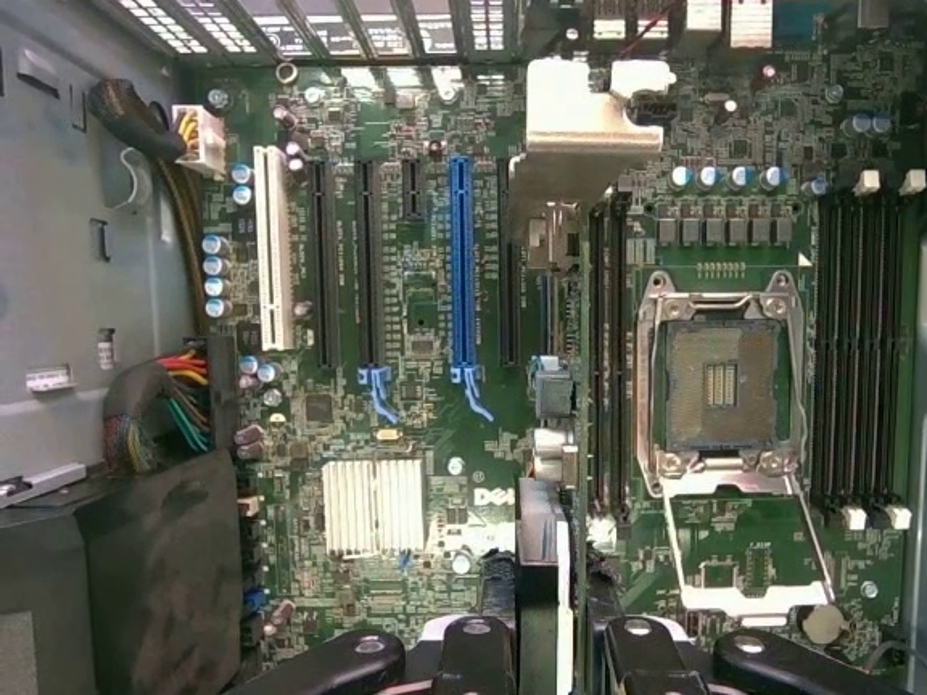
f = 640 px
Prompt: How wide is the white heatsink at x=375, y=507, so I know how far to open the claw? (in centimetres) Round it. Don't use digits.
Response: Five centimetres

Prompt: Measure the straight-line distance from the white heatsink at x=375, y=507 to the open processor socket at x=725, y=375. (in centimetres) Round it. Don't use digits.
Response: Seventeen centimetres

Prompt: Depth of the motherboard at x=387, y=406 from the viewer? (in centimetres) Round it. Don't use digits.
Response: Twenty-nine centimetres

